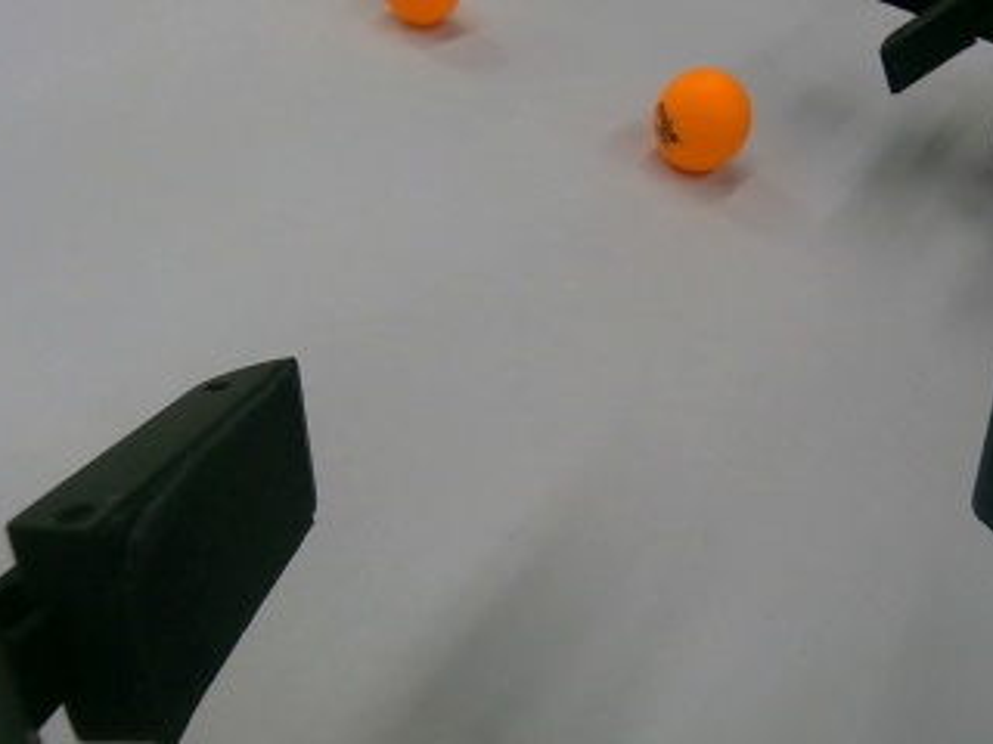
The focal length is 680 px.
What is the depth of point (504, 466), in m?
0.183
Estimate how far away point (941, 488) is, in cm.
20.0
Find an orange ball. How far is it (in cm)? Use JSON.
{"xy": [705, 110], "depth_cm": 26.2}
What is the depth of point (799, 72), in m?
0.368
